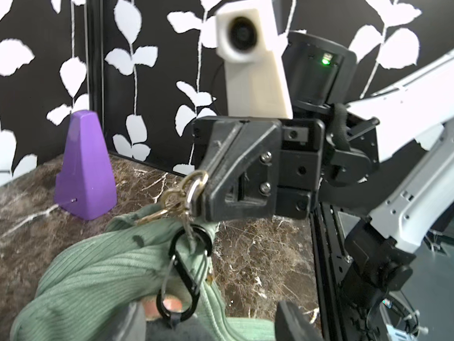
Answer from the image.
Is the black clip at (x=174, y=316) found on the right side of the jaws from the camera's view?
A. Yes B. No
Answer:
B
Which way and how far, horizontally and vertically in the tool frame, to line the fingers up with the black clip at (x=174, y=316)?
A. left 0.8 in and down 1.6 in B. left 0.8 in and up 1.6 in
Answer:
A
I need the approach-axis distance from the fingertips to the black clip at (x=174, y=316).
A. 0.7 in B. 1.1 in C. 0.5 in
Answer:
B
